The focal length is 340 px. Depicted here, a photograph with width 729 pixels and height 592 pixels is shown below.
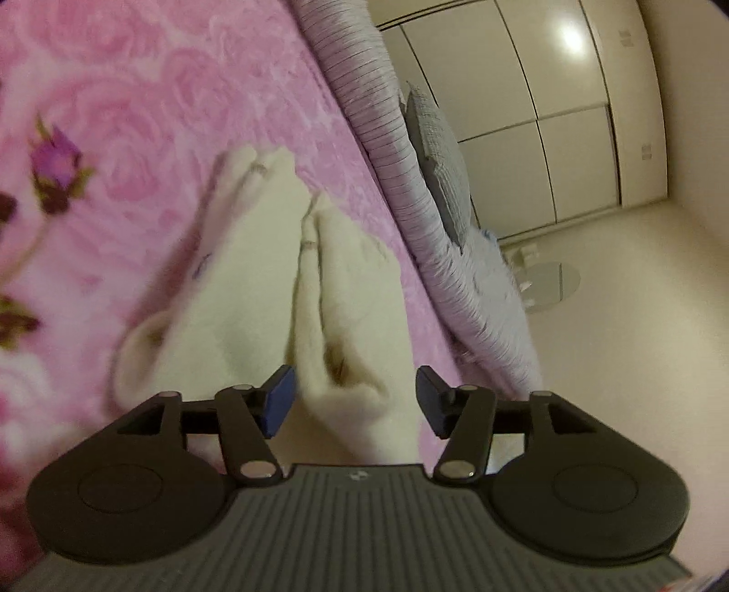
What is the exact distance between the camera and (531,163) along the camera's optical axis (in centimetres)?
199.9

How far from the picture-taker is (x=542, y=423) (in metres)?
0.073

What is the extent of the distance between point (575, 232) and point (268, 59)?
249.5 centimetres

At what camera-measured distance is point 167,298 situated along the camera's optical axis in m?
0.168

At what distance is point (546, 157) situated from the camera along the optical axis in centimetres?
195.3

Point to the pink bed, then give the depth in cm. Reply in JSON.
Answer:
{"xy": [136, 91], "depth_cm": 16.3}

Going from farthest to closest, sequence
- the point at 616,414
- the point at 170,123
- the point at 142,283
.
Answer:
1. the point at 616,414
2. the point at 170,123
3. the point at 142,283

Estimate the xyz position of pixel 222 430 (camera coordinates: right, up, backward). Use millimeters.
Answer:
(-33, -34, -75)

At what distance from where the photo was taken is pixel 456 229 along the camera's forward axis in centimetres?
100.2

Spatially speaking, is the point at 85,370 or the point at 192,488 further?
the point at 85,370

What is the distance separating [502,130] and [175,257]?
224.7 centimetres

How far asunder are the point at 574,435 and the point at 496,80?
224.5 cm

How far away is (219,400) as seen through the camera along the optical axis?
91mm

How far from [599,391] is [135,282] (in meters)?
1.884

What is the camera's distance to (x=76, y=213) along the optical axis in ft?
0.387

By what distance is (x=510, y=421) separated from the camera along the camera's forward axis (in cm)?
8.8

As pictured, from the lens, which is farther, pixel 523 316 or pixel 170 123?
pixel 523 316

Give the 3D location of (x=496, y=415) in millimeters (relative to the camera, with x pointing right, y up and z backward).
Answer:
(40, -35, -88)
